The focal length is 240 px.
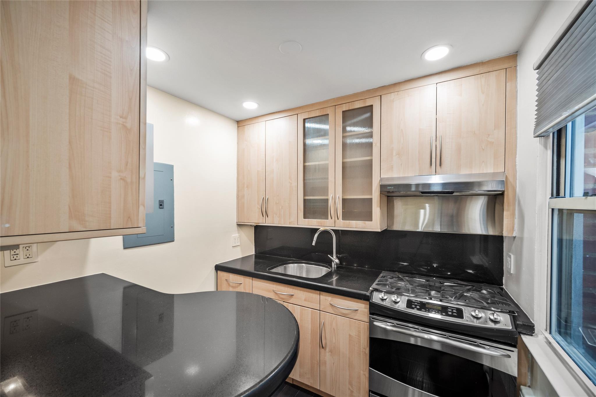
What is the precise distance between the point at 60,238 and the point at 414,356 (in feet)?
5.58

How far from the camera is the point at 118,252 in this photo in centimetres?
161

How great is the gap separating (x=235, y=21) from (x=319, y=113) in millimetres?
1062

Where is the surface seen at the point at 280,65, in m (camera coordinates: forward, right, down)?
(1.54, -0.11, -0.84)

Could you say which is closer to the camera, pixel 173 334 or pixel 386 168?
pixel 173 334

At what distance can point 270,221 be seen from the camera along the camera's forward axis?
235cm

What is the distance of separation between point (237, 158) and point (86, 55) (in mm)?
1838

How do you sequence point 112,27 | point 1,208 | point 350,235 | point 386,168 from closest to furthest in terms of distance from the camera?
point 1,208 < point 112,27 < point 386,168 < point 350,235

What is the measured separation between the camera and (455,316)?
4.31ft

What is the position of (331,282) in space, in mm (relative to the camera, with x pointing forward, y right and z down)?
(1790, 246, 614)

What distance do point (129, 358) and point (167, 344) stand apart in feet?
0.33

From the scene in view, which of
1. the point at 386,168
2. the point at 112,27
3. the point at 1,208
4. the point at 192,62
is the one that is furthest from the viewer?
the point at 386,168

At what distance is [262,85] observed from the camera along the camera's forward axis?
5.88 ft

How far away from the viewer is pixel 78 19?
70 cm

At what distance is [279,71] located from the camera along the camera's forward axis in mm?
1614

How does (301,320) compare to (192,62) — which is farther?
(301,320)

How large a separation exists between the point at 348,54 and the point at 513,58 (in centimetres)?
96

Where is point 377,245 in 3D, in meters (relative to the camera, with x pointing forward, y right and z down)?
(2.11, 0.69, 0.41)

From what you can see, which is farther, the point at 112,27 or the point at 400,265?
the point at 400,265

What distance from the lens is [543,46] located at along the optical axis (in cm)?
106

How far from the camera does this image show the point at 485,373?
123 centimetres

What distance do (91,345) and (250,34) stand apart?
1441 mm

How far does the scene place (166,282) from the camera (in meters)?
1.89
